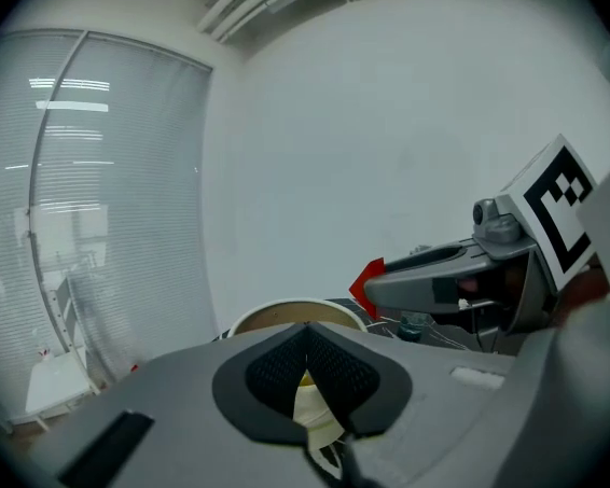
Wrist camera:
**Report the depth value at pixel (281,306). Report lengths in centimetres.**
Depth: 27.4 centimetres.

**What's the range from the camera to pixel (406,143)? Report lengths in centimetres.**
That's 54.3 centimetres.

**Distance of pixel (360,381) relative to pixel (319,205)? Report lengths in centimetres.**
About 76.2 centimetres apart.

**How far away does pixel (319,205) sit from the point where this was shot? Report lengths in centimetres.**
About 77.4 centimetres from the camera.

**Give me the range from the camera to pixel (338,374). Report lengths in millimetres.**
I'd estimate 70 millimetres.

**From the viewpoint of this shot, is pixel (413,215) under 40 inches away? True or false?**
true

